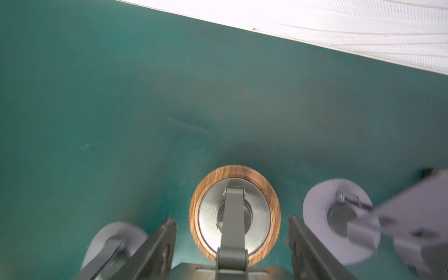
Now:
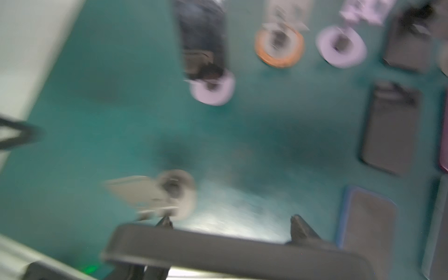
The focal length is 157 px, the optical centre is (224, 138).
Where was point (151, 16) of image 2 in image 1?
[55, 104]
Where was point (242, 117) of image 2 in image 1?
out of view
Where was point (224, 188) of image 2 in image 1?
out of view
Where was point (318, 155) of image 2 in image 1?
out of view
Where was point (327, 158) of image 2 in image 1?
out of view
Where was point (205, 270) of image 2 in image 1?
moved
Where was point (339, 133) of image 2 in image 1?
out of view
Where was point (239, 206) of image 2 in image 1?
out of view
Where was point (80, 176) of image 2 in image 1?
out of view
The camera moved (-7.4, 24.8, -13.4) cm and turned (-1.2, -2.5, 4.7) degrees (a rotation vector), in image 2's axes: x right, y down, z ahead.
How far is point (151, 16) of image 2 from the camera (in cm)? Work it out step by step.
In image 1: (55, 104)
Lens distortion: small, but non-square pixels can throw off triangulation
Depth ≈ 38.8 cm
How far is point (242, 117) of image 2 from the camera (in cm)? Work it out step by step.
In image 1: out of view, so can't triangulate
Depth ≈ 30.6 cm
